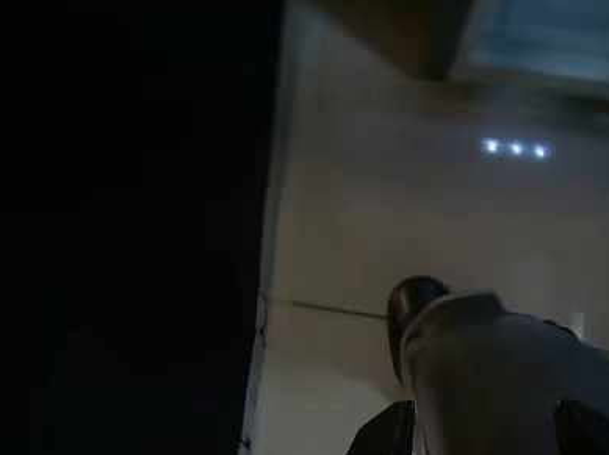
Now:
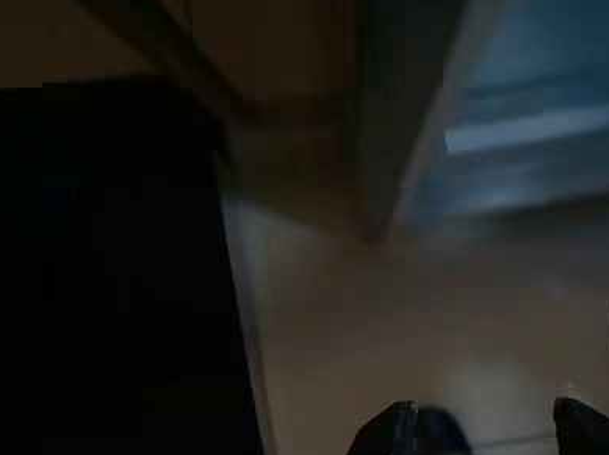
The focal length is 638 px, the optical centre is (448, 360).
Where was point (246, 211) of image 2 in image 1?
[311, 14]
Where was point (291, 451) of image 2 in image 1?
[287, 277]
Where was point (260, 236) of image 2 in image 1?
[318, 45]
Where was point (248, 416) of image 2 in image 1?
[252, 228]
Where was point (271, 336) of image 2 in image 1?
[300, 153]
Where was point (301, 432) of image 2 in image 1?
[302, 261]
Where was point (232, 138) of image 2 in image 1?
out of view
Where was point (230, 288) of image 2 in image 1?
[272, 90]
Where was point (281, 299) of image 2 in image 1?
[320, 117]
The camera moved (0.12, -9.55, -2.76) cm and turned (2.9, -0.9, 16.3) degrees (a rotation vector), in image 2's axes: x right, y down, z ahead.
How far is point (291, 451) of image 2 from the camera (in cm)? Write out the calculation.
In image 1: (287, 277)
Lens distortion: small
With the camera's turn undone = (287, 277) rotated by (-2.9, 0.9, -16.3) degrees = (286, 356)
Disparity in y = 356 - 451 = -95 px
Pixels from centre = 356 - 360 = -4 px
Depth = (focal length · move down - pixels from centre · move ahead) / disparity = (638 · (-9.55) - (-4) · (-2.76)) / (-95) = (-6092.9 - 11.04) / (-95) = -6103.94 / (-95) = 64.3 cm
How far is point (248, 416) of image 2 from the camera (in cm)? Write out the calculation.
In image 1: (252, 228)
Lens distortion: small
With the camera's turn undone = (252, 228) rotated by (-2.9, 0.9, -16.3) degrees = (240, 319)
Disparity in y = 319 - 416 = -97 px
Pixels from centre = 319 - 360 = -41 px
Depth = (focal length · move down - pixels from centre · move ahead) / disparity = (638 · (-9.55) - (-41) · (-2.76)) / (-97) = (-6092.9 - 113.16) / (-97) = -6206.06 / (-97) = 64.0 cm
